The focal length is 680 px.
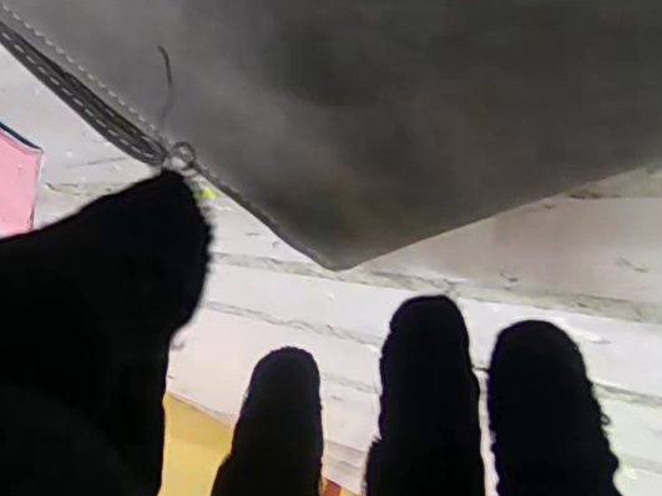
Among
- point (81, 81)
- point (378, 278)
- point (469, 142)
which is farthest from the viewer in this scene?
point (378, 278)

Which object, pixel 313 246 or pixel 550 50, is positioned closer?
pixel 550 50

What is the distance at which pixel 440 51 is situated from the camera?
124 mm

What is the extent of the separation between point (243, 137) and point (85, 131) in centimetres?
7.4

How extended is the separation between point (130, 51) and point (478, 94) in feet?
0.269

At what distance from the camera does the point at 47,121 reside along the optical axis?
0.220 meters

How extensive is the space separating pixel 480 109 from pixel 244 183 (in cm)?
7.4

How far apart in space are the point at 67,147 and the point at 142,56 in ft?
0.282

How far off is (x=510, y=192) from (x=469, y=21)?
0.145 ft

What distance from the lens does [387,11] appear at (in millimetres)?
121

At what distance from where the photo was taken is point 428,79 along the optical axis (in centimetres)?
13.0

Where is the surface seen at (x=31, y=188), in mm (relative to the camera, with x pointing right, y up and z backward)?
(-128, 25, -274)

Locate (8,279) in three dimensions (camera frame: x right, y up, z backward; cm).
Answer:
(-3.5, -0.3, -6.8)

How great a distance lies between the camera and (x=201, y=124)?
0.170m

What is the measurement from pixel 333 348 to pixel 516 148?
0.579ft

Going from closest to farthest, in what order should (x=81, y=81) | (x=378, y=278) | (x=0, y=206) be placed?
1. (x=81, y=81)
2. (x=378, y=278)
3. (x=0, y=206)

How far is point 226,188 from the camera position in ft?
0.627

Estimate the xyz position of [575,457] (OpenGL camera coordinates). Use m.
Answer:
(0.041, -0.036, -0.129)

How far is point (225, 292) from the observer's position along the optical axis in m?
0.301

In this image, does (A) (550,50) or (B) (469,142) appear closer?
(A) (550,50)

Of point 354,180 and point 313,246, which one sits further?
point 313,246

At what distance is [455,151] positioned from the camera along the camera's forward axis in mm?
145

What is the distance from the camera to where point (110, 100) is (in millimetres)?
179
